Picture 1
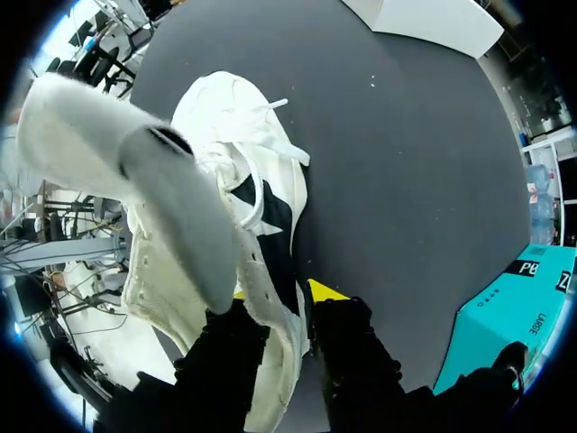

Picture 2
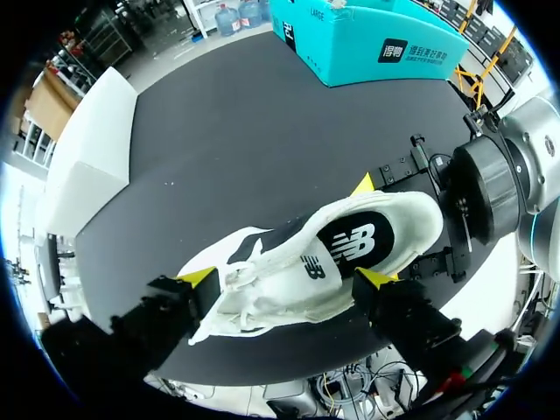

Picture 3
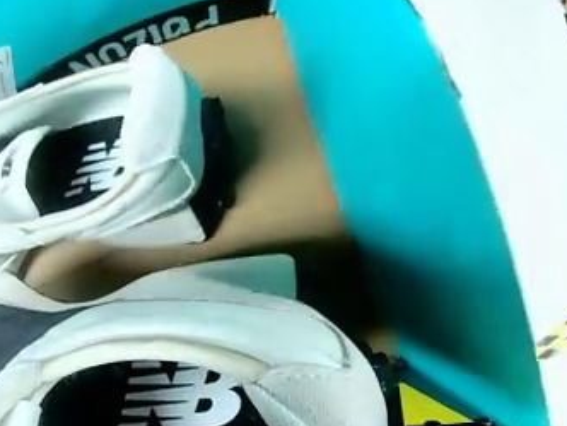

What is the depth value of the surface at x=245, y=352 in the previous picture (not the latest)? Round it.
Around 19 cm.
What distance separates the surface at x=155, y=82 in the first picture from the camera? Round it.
Around 19 cm.
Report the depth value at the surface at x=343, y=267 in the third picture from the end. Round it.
Around 16 cm.
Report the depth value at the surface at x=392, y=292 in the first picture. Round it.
Around 16 cm.
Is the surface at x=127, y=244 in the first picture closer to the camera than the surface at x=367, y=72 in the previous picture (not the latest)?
Yes.
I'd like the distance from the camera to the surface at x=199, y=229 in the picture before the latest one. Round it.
Around 23 cm.
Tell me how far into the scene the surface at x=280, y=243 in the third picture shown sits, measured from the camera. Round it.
Around 23 cm.
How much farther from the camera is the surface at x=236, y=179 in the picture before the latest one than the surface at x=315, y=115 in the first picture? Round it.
7 cm.
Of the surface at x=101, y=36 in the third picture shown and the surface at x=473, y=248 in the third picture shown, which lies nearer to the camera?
The surface at x=473, y=248 in the third picture shown.
